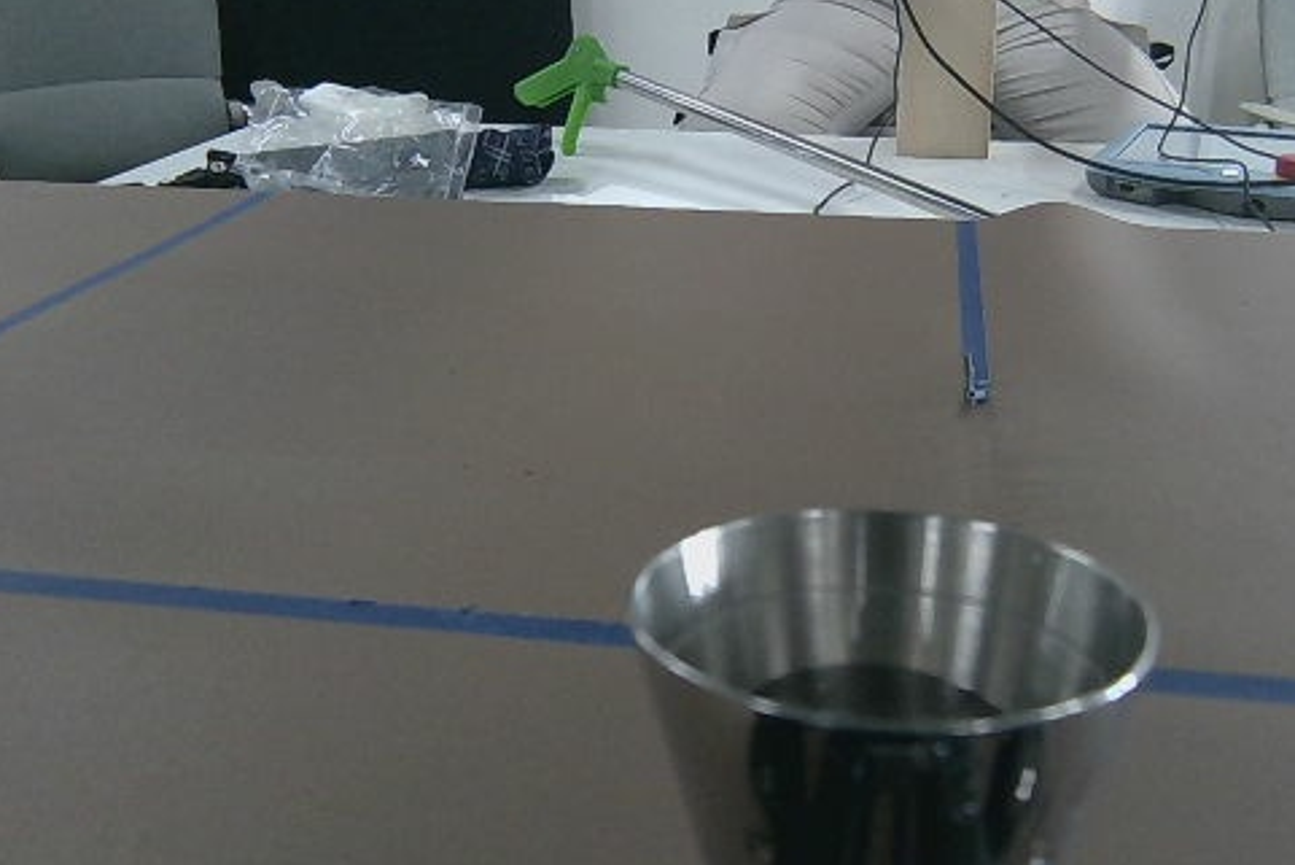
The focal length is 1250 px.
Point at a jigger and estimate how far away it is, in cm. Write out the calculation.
Pixel: (862, 809)
Opposite edges: (669, 743), (1113, 743)
Span in pixels = 1113 - 669 = 444 px
True span ~ 6.8 cm
Distance from the camera = focal length * true span / span in pixels = 1250 * 6.8 / 444 = 19.1 cm
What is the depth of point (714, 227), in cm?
66.3
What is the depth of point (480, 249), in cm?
62.6
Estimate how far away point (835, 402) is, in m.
0.456
